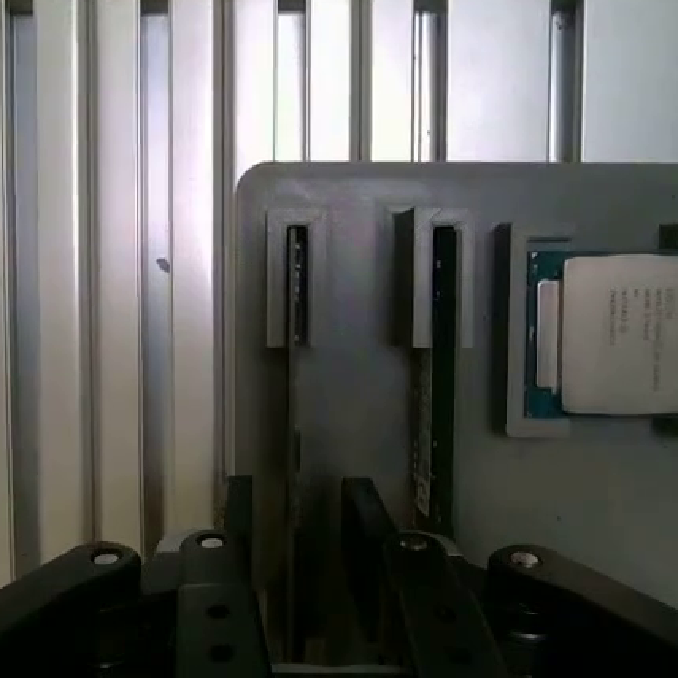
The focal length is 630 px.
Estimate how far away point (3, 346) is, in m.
0.188
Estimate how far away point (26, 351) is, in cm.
19.0
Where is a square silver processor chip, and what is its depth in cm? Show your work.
Pixel: (631, 343)
Edges: (633, 254), (633, 415)
Apparent span = 415 − 254 = 161 px
True span ≈ 4.2 cm
Depth = focal length × true span / apparent span = 630 × 4.2 / 161 = 16.4 cm
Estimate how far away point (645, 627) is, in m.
0.079
